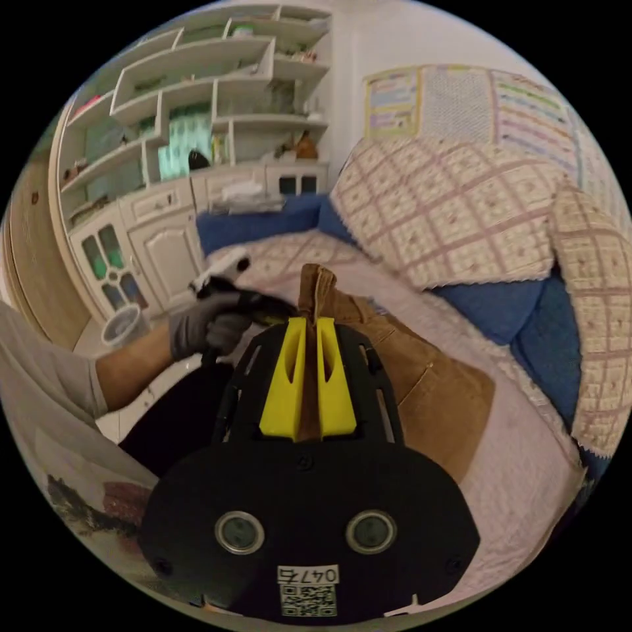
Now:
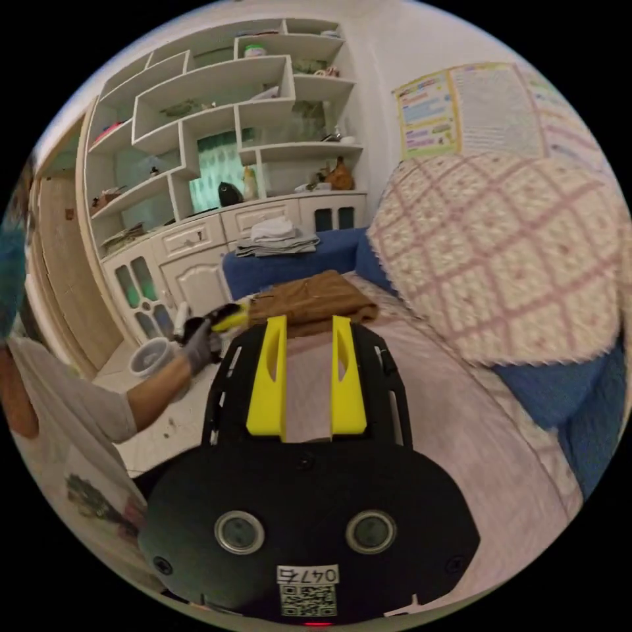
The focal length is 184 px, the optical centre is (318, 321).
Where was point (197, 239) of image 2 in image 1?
[166, 203]
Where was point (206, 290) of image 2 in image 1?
[173, 253]
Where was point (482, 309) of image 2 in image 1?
[424, 245]
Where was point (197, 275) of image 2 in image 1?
[164, 239]
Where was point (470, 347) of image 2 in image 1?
[417, 276]
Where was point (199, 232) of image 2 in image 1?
[168, 196]
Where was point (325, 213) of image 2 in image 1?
[289, 180]
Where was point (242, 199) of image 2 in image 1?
[211, 166]
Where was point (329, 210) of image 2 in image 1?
[293, 177]
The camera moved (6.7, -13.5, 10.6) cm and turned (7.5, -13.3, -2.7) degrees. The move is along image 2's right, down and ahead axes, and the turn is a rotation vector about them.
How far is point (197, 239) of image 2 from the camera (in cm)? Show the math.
Match in image 1: (166, 203)
Lens distortion: too large to triangulate
Estimated depth ~ 98.6 cm
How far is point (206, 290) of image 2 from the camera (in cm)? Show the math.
Match in image 1: (173, 253)
Lens distortion: too large to triangulate
Estimated depth ~ 119.2 cm
